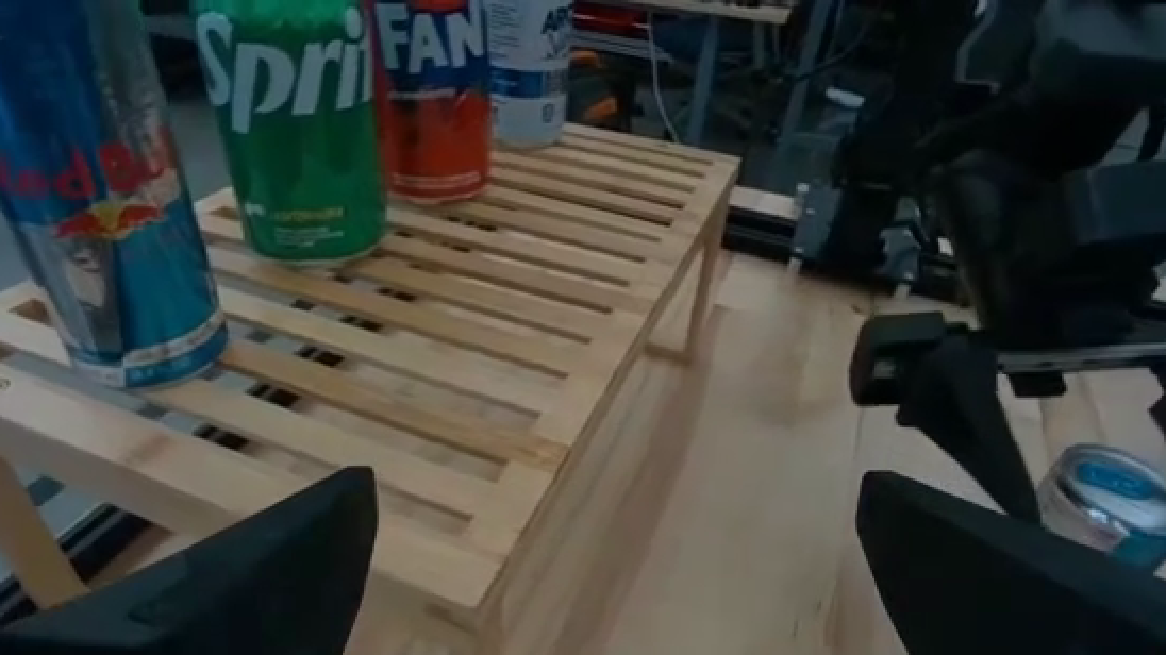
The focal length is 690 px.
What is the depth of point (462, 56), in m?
0.33
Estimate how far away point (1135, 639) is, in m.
0.06
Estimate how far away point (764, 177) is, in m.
3.07
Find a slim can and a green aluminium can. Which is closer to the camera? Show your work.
Slim can: pixel (45, 71), depth: about 17.7 cm
Green aluminium can: pixel (286, 49), depth: about 25.2 cm
Compare the depths: 17.7 < 25.2
Closer: slim can
